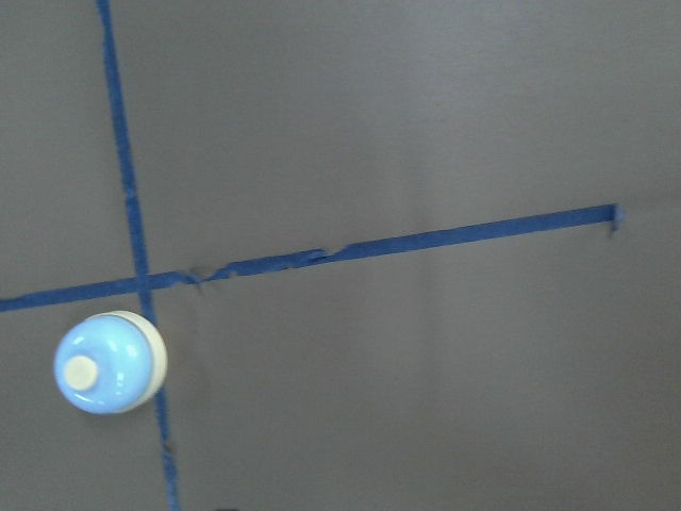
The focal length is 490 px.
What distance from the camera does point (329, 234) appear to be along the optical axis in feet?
1.046

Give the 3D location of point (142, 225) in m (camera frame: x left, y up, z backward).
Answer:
(0.136, 0.020, -0.334)

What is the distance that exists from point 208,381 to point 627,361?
0.263 metres

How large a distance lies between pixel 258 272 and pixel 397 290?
92mm

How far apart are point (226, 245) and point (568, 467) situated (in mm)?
256

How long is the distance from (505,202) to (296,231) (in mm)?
134

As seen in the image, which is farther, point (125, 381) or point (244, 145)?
point (244, 145)

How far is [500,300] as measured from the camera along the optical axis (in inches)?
12.03

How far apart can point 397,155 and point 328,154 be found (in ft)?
0.147

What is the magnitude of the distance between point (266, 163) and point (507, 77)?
16.2 cm

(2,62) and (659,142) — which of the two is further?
(2,62)

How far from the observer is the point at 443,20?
31.4 centimetres

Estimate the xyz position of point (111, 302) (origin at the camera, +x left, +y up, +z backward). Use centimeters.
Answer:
(15.7, -3.3, -33.6)

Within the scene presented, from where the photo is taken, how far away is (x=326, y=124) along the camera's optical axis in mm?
321

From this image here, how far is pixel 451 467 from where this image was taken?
307mm

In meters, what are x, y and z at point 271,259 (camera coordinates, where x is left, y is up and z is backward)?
(0.046, -0.004, -0.323)

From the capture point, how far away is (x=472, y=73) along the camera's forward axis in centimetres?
31.1

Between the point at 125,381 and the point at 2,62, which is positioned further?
the point at 2,62

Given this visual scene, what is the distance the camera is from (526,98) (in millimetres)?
306

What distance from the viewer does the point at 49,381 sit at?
340 mm

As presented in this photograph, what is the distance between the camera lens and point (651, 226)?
0.296m
